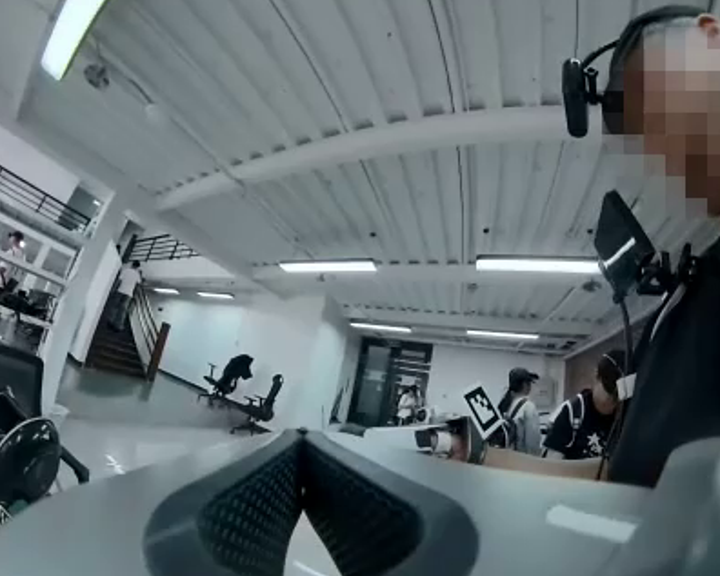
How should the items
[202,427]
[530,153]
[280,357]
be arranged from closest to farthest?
[530,153]
[202,427]
[280,357]

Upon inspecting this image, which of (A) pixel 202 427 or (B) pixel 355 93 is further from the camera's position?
(A) pixel 202 427

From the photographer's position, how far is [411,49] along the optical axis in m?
1.22

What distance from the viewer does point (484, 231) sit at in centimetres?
267.5

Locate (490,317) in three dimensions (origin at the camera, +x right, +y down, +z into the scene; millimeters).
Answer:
(2297, 499, 4781)

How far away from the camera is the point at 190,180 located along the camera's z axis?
2.42 m

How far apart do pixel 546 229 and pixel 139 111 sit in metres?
3.72

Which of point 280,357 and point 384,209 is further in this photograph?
point 280,357

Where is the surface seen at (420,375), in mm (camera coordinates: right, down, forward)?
(1223, 1692, 5314)

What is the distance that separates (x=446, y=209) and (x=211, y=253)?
3192mm

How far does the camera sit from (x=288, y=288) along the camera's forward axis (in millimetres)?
5065

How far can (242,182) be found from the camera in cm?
213.7

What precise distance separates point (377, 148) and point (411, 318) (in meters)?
3.82

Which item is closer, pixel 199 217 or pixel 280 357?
pixel 199 217

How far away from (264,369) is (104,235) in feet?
11.58

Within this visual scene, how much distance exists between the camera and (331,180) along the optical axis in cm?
232.4

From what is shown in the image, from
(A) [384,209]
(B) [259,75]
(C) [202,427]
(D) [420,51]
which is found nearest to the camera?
(D) [420,51]

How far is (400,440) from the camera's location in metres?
0.27

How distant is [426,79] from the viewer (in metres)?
1.38

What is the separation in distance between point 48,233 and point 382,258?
385.6cm

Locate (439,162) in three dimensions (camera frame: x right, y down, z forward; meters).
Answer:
(0.610, -0.923, 1.971)

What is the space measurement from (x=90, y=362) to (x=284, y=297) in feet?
12.64

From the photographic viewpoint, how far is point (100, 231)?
6.807 ft
